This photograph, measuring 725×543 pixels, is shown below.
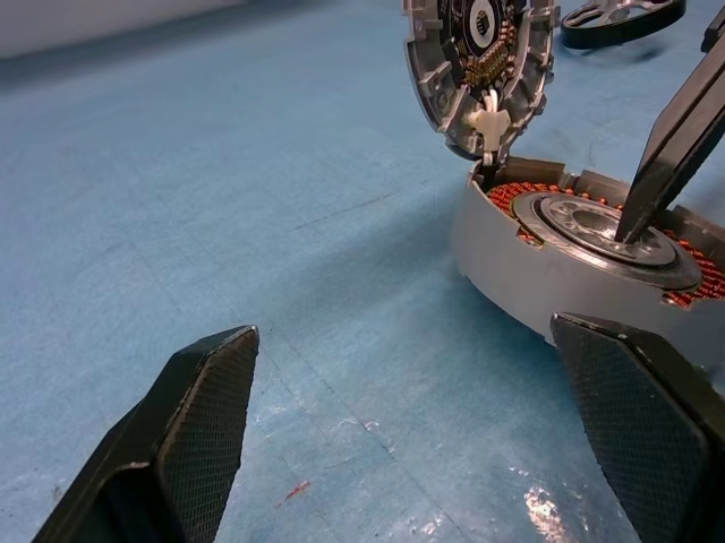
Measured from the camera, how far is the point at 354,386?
0.165 m

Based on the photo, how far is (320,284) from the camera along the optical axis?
20.4 centimetres

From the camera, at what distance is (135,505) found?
61 mm

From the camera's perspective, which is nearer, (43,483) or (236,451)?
(236,451)

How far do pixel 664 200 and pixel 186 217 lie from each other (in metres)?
0.222

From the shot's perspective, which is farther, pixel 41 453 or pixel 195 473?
pixel 41 453

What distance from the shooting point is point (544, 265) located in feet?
0.436

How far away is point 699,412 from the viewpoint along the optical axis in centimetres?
6.2

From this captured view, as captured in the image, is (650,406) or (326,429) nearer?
(650,406)

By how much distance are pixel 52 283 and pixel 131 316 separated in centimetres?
5.4

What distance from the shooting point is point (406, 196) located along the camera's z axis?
0.823ft

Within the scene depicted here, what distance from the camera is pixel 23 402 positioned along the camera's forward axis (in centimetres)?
17.1

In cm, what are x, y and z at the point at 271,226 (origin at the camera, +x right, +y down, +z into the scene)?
(-4.9, -2.6, 23.7)

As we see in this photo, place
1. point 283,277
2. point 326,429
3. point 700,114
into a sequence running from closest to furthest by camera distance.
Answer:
point 700,114, point 326,429, point 283,277

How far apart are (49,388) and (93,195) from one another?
14.1 centimetres

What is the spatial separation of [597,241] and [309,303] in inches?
4.51

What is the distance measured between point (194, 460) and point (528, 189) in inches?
6.02

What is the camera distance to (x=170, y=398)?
0.070m

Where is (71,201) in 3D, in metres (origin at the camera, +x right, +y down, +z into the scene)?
(-0.178, -0.046, 0.268)

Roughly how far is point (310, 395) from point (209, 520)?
89mm

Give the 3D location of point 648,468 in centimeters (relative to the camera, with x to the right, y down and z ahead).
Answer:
(4.7, 3.2, 7.2)

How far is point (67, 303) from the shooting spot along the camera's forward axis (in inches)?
8.18

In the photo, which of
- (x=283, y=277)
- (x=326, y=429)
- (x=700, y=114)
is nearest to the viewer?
(x=700, y=114)
